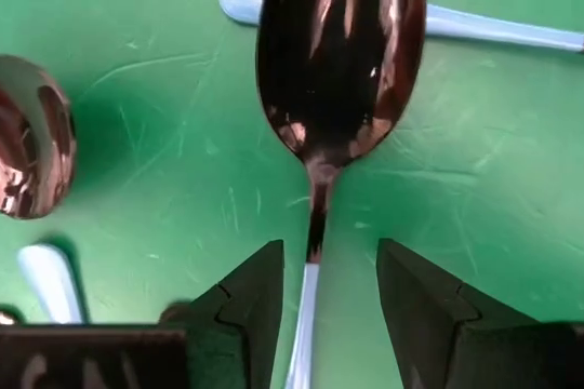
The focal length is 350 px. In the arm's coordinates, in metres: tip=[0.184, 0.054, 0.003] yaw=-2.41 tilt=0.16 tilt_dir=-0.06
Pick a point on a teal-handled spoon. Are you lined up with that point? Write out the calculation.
Teal-handled spoon: pixel (337, 65)
Where the gripper would land: (326, 249)
Gap right in the picture: about 0.002 m
Gap up in the picture: about 0.056 m
Picture right, in the arm's axes = (cos(yaw), sin(yaw)) = (cos(-2.41), sin(-2.41)) = (-0.744, -0.668)
Picture up, in the arm's axes = (-sin(yaw), cos(yaw)) = (0.668, -0.744)
Move = gap right * picture right + gap up * picture up = 0.002 * (-0.744, -0.668) + 0.056 * (0.668, -0.744) = (0.036, -0.043) m
Goal = tip + move = (0.184, 0.054) + (0.036, -0.043) = (0.220, 0.011) m
Distance to move = sqrt(0.036^2 + (-0.043)^2) = 0.056 m
Lined up (within 0.02 m)? 0.056 >= 0.02, so no
